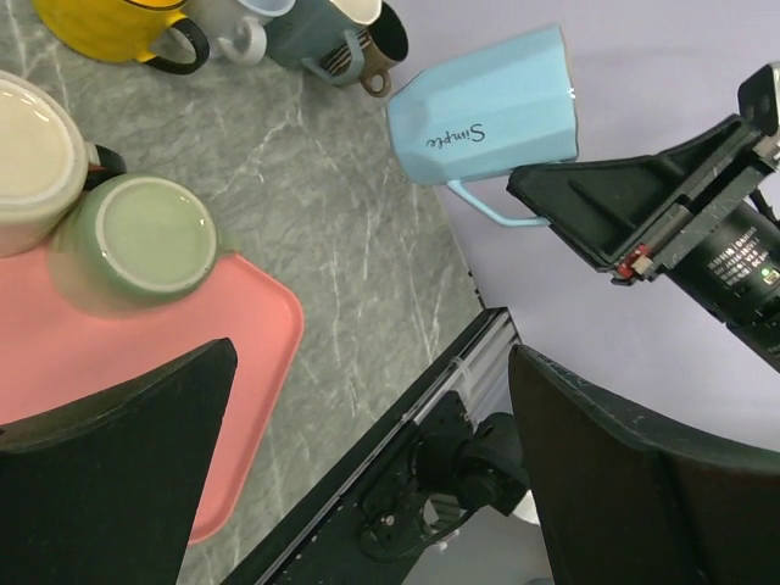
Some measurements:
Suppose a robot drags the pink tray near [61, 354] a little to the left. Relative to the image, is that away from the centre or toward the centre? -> away from the centre
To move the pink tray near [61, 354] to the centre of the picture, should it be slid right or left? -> right
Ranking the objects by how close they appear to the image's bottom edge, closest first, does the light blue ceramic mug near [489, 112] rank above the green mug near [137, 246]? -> no
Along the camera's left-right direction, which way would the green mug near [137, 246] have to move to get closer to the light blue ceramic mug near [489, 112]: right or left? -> right
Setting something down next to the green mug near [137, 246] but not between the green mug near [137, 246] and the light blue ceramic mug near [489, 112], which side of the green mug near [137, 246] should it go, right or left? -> left
